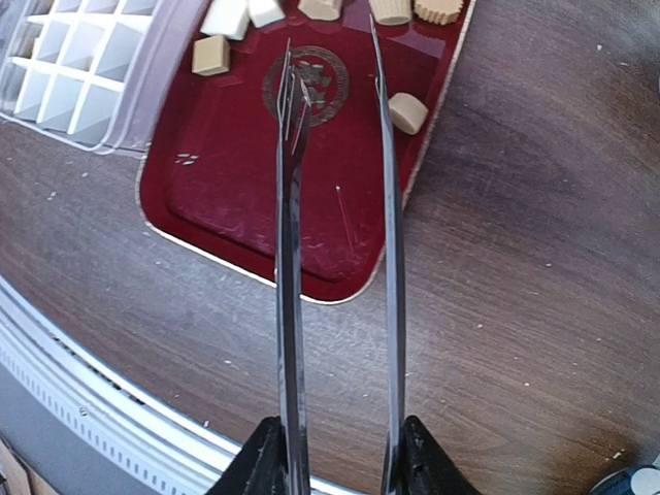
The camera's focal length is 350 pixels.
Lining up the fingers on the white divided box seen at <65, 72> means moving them 19.4 centimeters to the left and 12.8 centimeters up.
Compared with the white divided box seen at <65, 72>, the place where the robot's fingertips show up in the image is lower.
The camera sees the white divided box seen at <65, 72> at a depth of 17.6 centimeters.
